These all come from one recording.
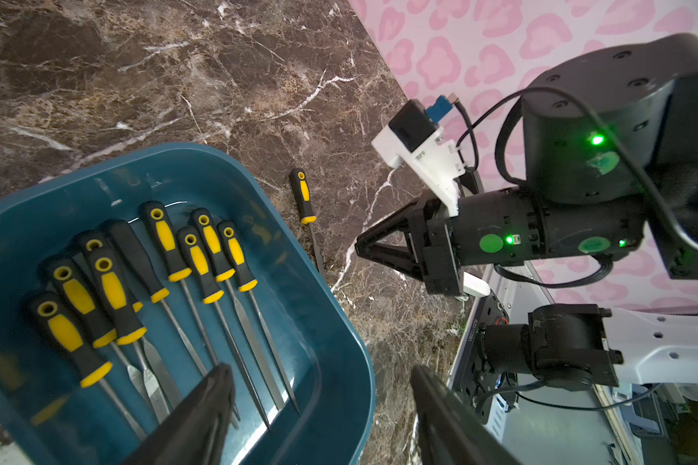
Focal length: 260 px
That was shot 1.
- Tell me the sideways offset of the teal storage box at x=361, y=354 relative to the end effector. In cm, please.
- right by 3.2cm
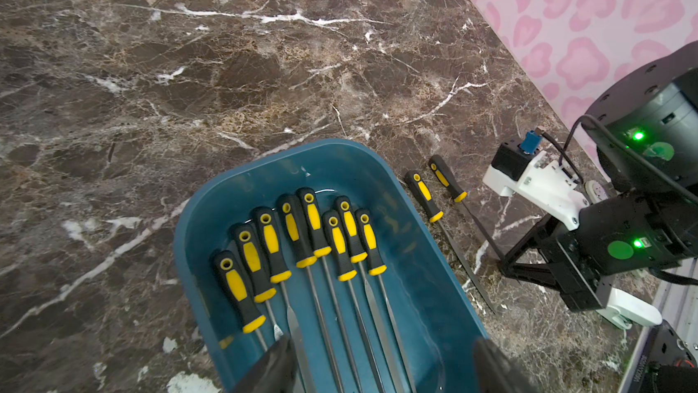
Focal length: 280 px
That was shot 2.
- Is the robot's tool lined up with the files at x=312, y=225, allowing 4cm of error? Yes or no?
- no
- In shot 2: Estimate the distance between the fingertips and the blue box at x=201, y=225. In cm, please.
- around 16.3cm
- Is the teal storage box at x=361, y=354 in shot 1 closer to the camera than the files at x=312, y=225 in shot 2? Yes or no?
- yes
